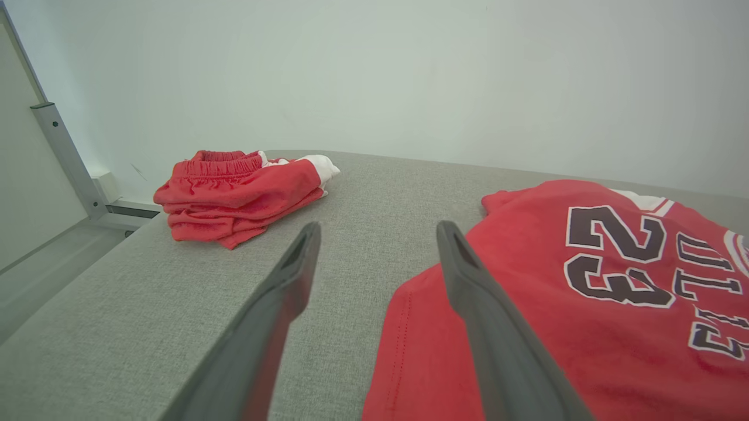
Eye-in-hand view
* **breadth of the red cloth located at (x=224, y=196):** 4.9 in
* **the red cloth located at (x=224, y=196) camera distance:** 10.0 in
